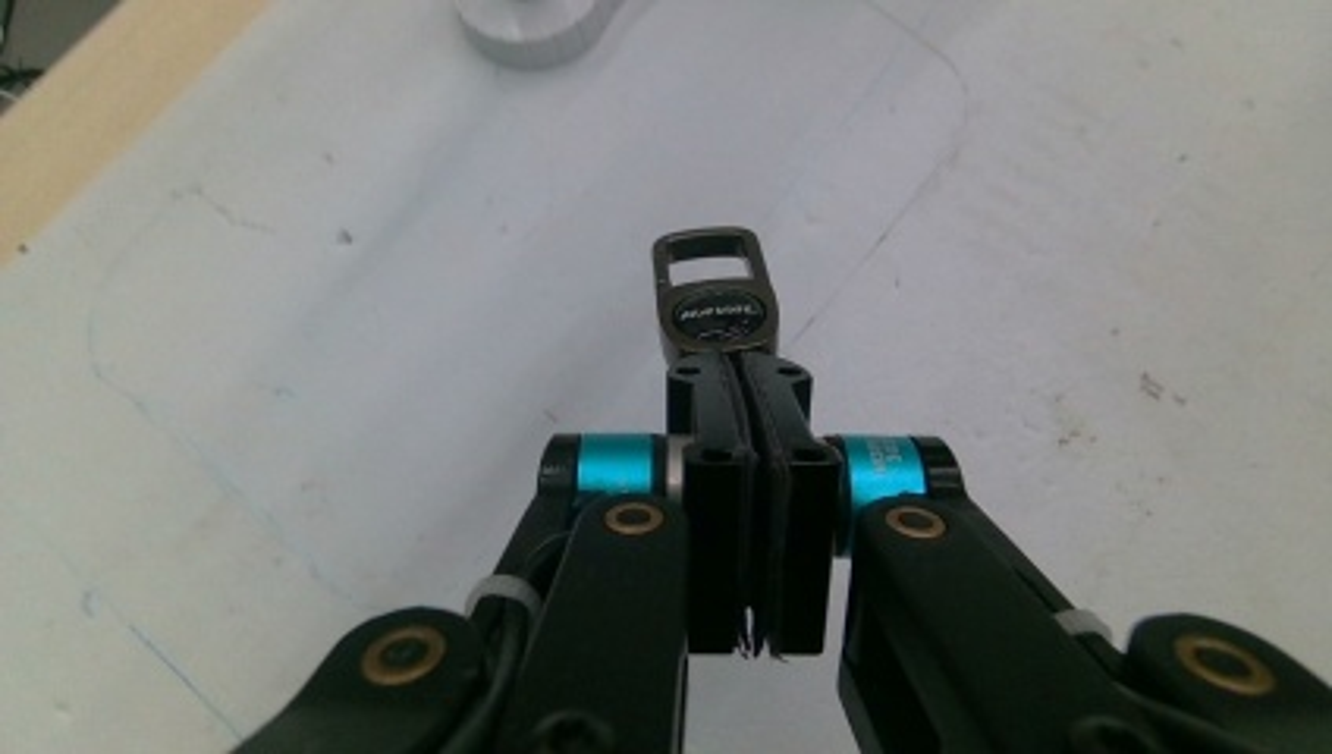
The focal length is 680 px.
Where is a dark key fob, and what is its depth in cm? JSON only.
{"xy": [714, 312], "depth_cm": 16.1}
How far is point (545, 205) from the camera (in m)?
0.246
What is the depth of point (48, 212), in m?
0.274
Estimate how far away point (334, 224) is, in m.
0.248
